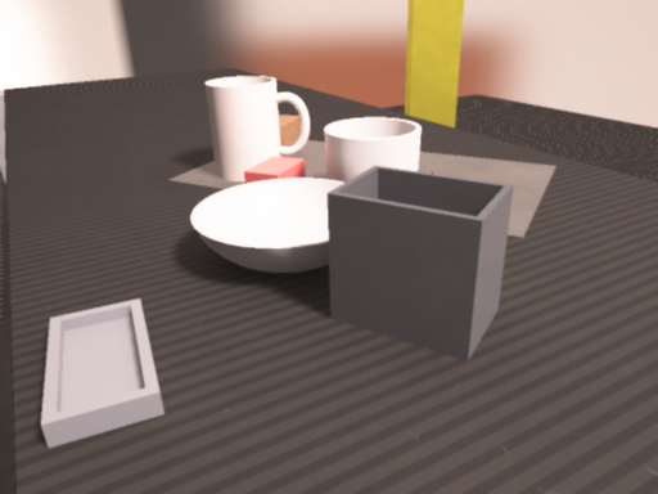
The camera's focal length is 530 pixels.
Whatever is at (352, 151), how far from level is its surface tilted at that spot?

89°

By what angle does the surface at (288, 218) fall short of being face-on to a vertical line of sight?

36°

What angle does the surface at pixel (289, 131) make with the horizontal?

89°

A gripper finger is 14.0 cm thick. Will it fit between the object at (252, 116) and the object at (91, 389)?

yes

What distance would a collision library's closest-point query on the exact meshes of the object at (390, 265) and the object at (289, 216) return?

0.6 cm

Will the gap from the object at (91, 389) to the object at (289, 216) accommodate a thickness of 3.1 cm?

yes

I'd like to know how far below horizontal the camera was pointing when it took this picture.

25°

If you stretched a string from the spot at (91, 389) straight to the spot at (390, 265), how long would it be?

17.3 cm

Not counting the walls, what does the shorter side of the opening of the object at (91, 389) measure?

4.1 cm

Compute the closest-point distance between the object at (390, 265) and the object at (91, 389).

11.1 cm

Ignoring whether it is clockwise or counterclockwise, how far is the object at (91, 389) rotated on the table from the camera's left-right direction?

67°

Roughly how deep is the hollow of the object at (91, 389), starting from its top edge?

0.8 cm

